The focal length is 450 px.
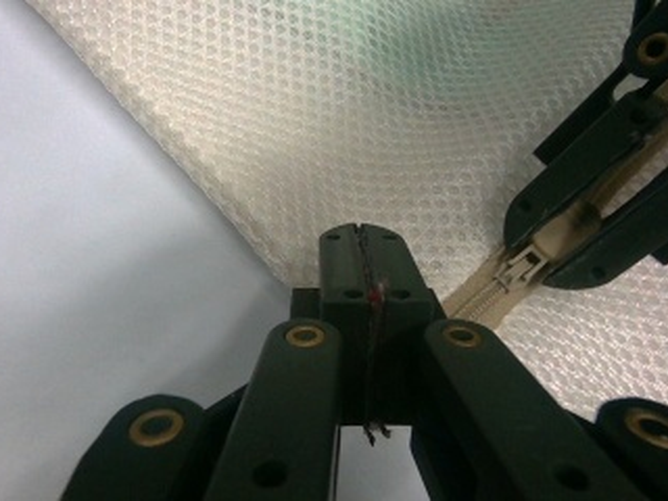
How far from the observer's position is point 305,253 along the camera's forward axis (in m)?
0.114

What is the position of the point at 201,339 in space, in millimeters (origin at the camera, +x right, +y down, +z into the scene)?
(-31, 21, 104)

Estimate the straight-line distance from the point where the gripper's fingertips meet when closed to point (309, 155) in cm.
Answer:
3.9

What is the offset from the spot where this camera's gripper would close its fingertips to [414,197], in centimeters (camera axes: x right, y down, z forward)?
(1.7, -2.2, 1.4)

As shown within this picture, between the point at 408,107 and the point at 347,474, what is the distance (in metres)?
0.106

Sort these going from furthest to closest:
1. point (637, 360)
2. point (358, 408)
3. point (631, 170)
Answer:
point (637, 360) → point (631, 170) → point (358, 408)

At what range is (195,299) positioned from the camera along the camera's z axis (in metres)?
0.107

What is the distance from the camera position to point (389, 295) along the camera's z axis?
0.249 ft

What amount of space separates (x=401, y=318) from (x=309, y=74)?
9.3cm

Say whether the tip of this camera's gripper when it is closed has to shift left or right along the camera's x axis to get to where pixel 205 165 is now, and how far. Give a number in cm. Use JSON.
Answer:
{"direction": "left", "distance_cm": 3.9}

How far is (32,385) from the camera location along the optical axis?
3.65 inches

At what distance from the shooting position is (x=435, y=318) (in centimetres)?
7.6

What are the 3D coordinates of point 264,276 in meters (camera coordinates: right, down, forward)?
(-0.018, 0.007, 0.113)

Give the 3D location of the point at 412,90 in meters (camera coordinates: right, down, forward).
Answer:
(0.025, -0.051, 0.147)

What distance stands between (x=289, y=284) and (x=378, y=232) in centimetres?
2.8

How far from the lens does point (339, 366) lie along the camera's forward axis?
0.063m

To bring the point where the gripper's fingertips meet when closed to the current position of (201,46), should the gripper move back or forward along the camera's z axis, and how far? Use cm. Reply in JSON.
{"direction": "forward", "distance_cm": 2.0}

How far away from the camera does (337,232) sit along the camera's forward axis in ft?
0.322

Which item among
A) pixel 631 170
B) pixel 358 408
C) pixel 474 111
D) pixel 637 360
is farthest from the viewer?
pixel 474 111

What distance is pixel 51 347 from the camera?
0.317 feet

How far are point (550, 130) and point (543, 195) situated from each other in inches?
1.95

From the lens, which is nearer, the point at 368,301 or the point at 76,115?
the point at 368,301

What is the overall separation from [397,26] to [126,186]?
104mm

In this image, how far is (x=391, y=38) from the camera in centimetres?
15.2

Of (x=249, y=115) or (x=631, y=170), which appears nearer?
(x=631, y=170)

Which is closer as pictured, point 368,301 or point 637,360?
point 368,301

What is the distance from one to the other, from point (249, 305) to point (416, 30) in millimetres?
113
